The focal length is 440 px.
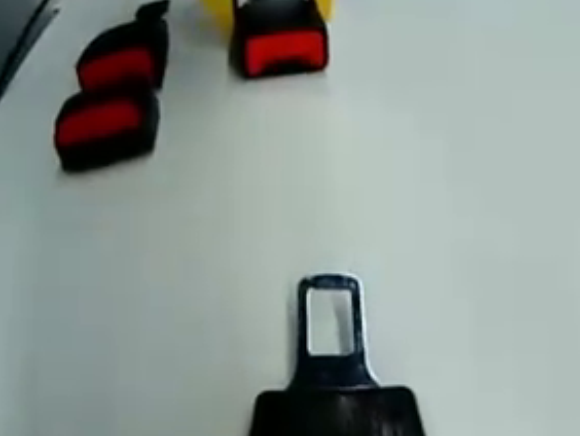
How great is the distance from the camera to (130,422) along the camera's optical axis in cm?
13.2

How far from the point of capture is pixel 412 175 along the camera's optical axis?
0.637 ft

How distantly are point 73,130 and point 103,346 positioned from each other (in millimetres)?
105

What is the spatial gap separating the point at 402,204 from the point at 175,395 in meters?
0.120

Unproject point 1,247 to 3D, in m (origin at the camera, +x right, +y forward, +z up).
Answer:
(-0.144, 0.184, -0.010)

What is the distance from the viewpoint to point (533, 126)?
0.218 meters

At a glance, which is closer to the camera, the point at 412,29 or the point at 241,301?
the point at 241,301

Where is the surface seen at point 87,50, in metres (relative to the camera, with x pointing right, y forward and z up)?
(-0.122, 0.230, 0.104)

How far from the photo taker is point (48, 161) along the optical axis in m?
0.219

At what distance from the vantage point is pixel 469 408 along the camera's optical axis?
0.424 ft

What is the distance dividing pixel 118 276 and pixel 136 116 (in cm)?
7.6

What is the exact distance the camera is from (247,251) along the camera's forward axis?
17.3 centimetres

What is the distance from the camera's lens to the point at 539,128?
0.710ft

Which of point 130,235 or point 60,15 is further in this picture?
point 60,15

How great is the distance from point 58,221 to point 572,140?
27.7cm

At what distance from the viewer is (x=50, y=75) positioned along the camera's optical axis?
28.3 centimetres

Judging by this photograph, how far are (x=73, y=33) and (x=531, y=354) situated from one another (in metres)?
0.398

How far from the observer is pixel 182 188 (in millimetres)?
196

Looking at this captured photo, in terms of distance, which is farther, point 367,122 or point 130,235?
point 367,122

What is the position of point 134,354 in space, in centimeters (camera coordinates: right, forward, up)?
(-5.8, 14.8, -4.9)

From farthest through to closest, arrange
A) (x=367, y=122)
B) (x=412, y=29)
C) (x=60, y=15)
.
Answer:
(x=60, y=15) → (x=412, y=29) → (x=367, y=122)

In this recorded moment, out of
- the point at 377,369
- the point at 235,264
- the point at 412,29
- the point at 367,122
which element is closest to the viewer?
the point at 377,369

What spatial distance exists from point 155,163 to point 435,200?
0.133 meters
